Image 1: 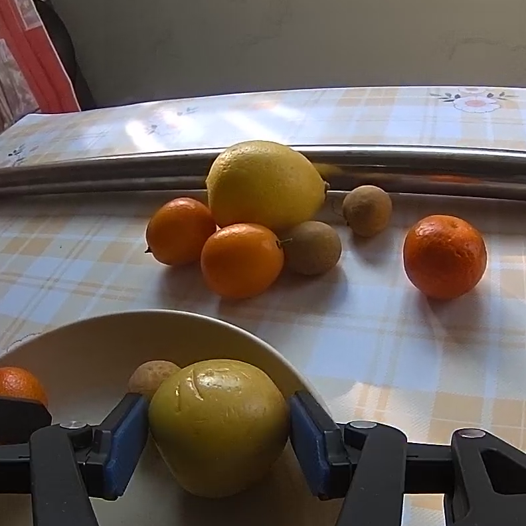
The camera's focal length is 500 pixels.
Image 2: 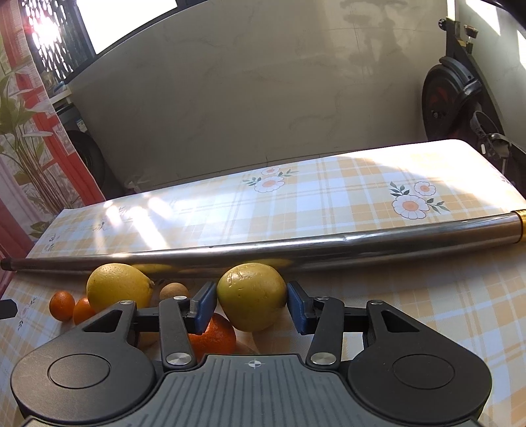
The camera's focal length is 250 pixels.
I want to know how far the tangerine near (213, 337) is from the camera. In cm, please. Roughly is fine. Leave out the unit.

14

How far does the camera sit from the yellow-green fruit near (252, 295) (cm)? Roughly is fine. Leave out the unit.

12

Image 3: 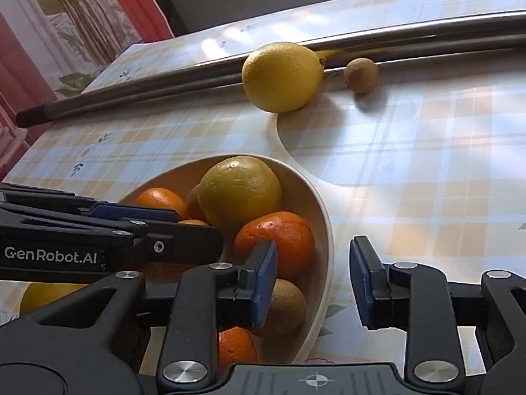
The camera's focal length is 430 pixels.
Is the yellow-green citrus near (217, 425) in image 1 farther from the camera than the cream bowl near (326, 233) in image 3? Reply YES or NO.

NO

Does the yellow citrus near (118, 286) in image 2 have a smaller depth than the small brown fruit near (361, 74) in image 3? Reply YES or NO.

YES

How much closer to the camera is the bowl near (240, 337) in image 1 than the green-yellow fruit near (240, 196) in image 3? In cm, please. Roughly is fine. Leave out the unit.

3

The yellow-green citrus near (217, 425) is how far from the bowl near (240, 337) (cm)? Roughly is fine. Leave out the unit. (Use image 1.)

7

